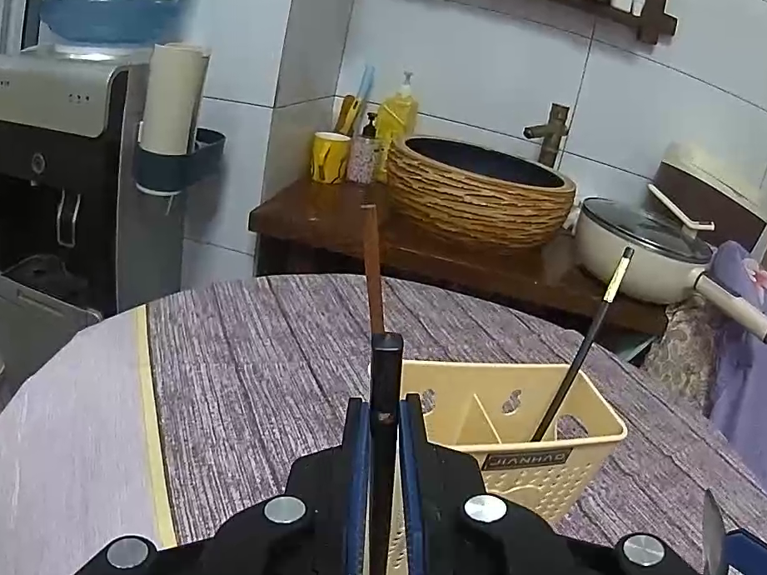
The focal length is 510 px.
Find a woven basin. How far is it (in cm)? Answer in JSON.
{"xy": [466, 192], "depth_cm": 84.4}
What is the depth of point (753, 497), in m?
0.421
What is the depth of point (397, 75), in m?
1.185
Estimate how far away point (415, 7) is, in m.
1.113
